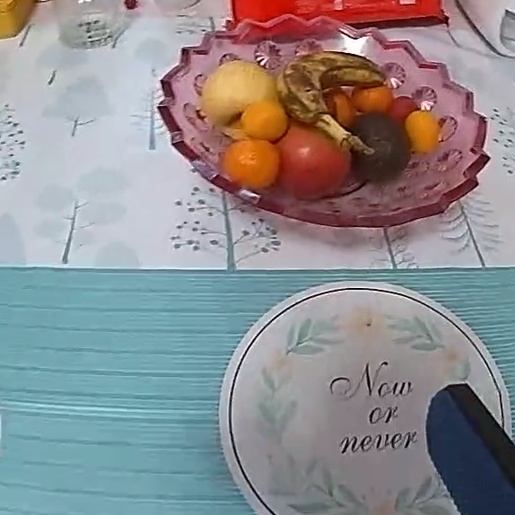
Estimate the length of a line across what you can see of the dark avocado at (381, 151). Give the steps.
True size ≈ 5.9 cm
Opposite edges: (376, 112), (385, 182)
Size in the image = √((385 − 376)² + (182 − 112)²) = 71 px
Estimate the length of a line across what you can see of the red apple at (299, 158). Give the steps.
True size ≈ 6.1 cm
Opposite edges: (277, 143), (340, 187)
Size in the image = √((340 − 277)² + (187 − 143)²) = 77 px
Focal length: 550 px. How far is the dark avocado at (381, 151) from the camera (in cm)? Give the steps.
Distance = focal length × true size / size in the image = 550 × 5.9 / 71 = 45.7 cm
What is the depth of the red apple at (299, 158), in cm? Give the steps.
Distance = focal length × true size / size in the image = 550 × 6.1 / 77 = 43.6 cm
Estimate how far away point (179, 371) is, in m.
0.365
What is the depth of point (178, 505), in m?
0.308
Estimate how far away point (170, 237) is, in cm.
43.8
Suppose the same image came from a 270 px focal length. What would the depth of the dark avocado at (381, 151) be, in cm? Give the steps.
Distance = focal length × true size / size in the image = 270 × 5.9 / 71 = 22.4 cm
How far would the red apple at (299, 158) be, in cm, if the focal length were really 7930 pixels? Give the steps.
Distance = focal length × true size / size in the image = 7930 × 6.1 / 77 = 628.2 cm
